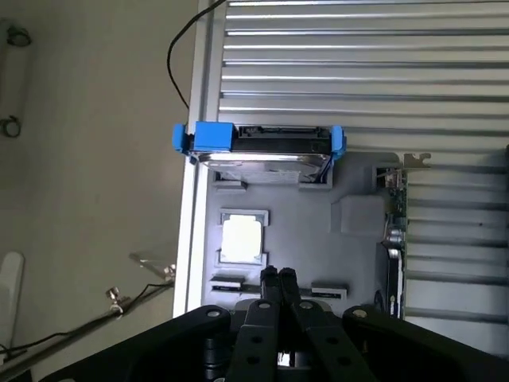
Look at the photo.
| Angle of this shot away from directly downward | 10 deg |
